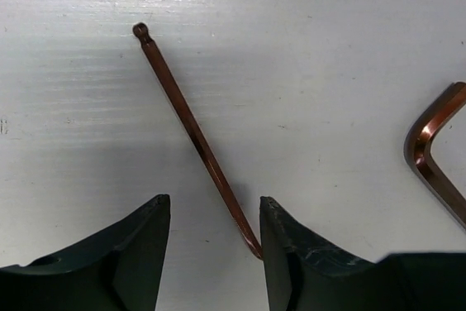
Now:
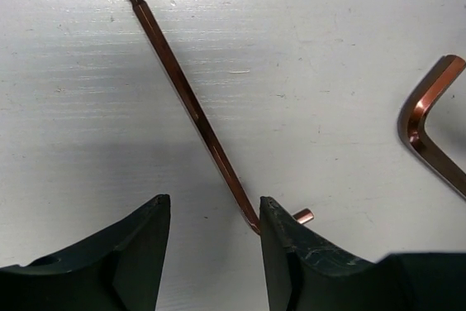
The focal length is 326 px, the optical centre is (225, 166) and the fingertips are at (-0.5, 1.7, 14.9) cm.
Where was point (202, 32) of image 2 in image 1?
[207, 67]
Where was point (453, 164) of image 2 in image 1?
[454, 189]
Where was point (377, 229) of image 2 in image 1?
[376, 252]
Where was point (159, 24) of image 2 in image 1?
[166, 60]
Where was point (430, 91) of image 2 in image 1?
[437, 117]
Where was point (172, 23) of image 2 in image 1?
[178, 59]
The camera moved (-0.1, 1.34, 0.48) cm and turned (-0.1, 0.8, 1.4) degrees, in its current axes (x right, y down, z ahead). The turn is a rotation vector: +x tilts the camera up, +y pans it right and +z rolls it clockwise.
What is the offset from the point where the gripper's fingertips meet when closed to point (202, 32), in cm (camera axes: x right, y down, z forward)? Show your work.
Match in image 1: (207, 67)
Lens distortion: small
With the camera's turn undone = (207, 67) rotated by (0.1, -0.8, -1.4) degrees = (200, 67)
Shift in y = 67 − 32 = 35 px
Pixels from centre = 67 − 166 = -99 px
Depth = (focal length × move down − pixels from centre × move ahead) / shift = (326 × 1.34 − (-99) × 0.48) / 35 = (436.84 − (-47.52)) / 35 = 484.36 / 35 = 13.8 cm
Right of the camera = (x − centre x) × depth / focal length = (202 − 225) × 13.8 / 326 = -1.0 cm
Down from the camera = (y − centre y) × depth / focal length = (32 − 166) × 13.8 / 326 = -5.7 cm
Offset = (right, down, depth) − fingertips = (-1.0, -5.7, 13.8) − (-0.5, 1.7, 14.9) = (-0.5, -7.4, -1.1) cm
Is that point where the fingertips would close? no
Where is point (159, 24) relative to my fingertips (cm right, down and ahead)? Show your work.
Match in image 1: (166, 60)
Lens distortion: small
With the camera's turn undone = (166, 60) rotated by (0.1, -0.8, -1.4) degrees = (159, 61)
Shift in y = 61 − 24 = 37 px
Pixels from centre = 61 − 166 = -105 px
Depth = (focal length × move down − pixels from centre × move ahead) / shift = (326 × 1.34 − (-105) × 0.48) / 37 = (436.84 − (-50.4)) / 37 = 487.24 / 37 = 13.2 cm
Right of the camera = (x − centre x) × depth / focal length = (159 − 225) × 13.2 / 326 = -2.7 cm
Down from the camera = (y − centre y) × depth / focal length = (24 − 166) × 13.2 / 326 = -5.7 cm
Offset = (right, down, depth) − fingertips = (-2.7, -5.7, 13.2) − (-0.5, 1.7, 14.9) = (-2.2, -7.4, -1.7) cm
Is that point where the fingertips would close? no
